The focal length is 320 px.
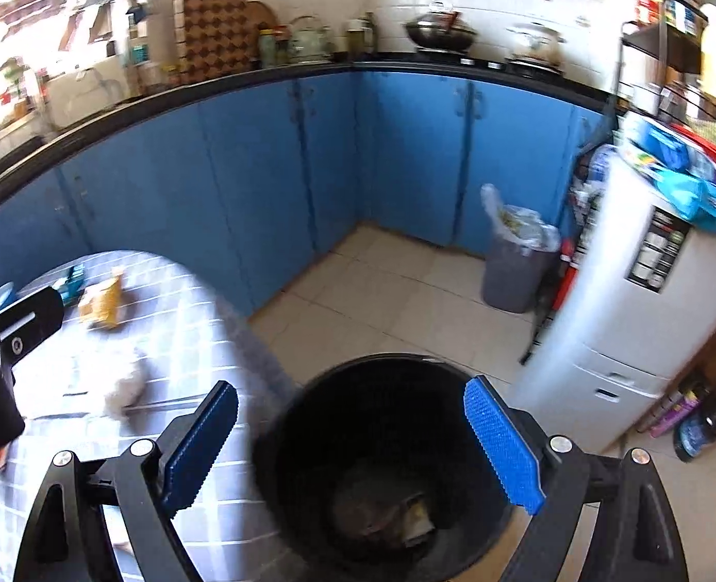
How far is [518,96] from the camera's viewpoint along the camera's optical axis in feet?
2.699

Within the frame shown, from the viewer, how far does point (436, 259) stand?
1331 mm

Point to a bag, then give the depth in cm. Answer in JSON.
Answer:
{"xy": [526, 228], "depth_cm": 93.4}

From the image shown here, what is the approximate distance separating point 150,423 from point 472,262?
52.23 inches

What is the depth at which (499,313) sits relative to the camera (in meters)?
1.092

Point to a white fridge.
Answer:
[635, 305]

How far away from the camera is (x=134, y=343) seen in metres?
0.235

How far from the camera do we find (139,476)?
51 mm

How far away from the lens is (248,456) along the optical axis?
172 millimetres

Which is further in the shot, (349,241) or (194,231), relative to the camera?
(349,241)

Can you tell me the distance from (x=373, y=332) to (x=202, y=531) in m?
0.925

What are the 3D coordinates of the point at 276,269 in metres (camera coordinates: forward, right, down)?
(1.098, -0.288, -0.075)

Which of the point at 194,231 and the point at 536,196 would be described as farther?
the point at 536,196

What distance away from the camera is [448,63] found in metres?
0.963

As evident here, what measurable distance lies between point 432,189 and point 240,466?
1231 millimetres

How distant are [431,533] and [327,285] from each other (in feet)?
3.215

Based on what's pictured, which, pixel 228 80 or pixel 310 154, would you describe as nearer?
pixel 228 80

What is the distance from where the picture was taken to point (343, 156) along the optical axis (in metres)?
1.196

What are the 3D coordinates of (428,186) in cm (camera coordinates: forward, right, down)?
(121.9, 28.7, -42.1)

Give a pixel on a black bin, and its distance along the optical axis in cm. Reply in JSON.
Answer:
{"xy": [300, 434], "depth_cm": 30.2}
